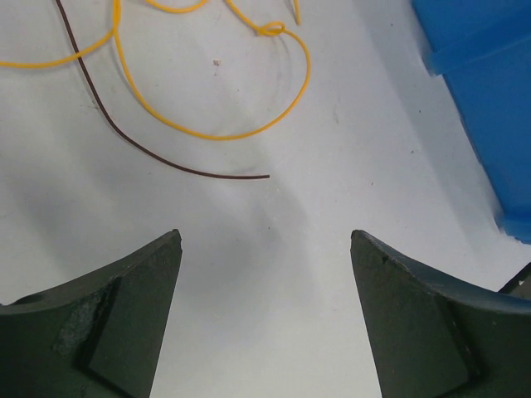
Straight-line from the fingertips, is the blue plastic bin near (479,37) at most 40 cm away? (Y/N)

Y

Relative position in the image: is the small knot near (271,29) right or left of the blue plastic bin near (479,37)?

left

